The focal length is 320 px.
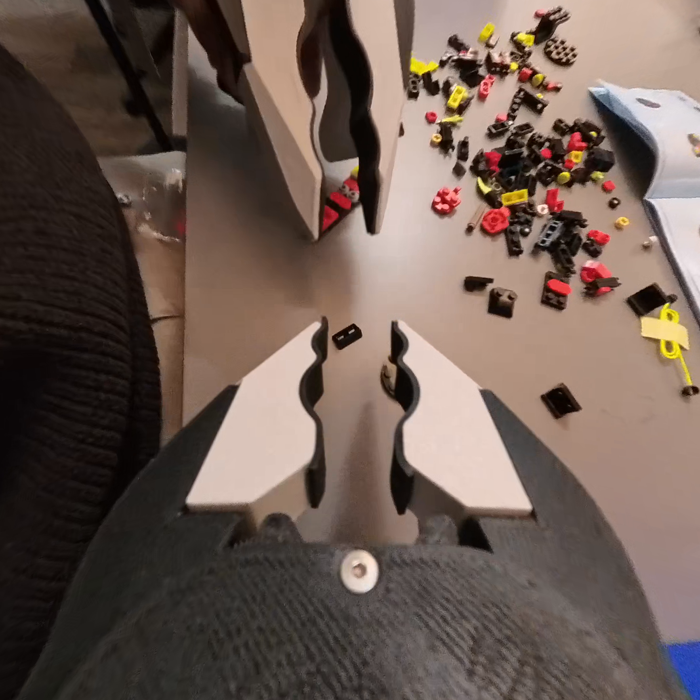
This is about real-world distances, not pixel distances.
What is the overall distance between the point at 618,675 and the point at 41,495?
0.555 feet

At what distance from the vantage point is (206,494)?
0.066 meters

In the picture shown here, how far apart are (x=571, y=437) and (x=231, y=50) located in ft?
0.805

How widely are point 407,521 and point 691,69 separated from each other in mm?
507

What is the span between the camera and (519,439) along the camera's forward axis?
0.248 feet

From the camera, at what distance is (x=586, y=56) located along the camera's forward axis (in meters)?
0.296

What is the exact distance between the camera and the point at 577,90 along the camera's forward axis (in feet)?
0.918

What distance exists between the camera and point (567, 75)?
284mm

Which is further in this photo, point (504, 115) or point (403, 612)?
point (504, 115)

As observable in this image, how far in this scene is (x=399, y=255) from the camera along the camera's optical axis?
210 mm

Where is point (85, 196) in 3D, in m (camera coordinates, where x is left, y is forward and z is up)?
(0.113, 0.142, 0.066)

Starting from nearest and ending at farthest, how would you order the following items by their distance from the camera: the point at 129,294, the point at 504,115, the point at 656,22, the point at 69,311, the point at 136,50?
the point at 69,311 < the point at 129,294 < the point at 136,50 < the point at 504,115 < the point at 656,22

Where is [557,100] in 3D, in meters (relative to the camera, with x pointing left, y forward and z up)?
(-0.184, 0.273, 0.219)

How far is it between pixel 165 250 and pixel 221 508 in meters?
0.201

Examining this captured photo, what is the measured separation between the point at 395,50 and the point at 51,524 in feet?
0.789

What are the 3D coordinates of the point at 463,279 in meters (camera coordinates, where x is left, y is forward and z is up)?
(-0.076, 0.209, 0.047)

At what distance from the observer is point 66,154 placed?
14.4 cm

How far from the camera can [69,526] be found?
0.420ft

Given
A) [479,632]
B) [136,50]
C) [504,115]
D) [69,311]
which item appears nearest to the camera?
[479,632]

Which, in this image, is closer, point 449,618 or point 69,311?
point 449,618

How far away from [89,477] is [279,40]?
0.604 ft

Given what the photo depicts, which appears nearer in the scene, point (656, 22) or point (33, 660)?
point (33, 660)

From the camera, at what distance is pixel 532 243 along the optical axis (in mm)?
223
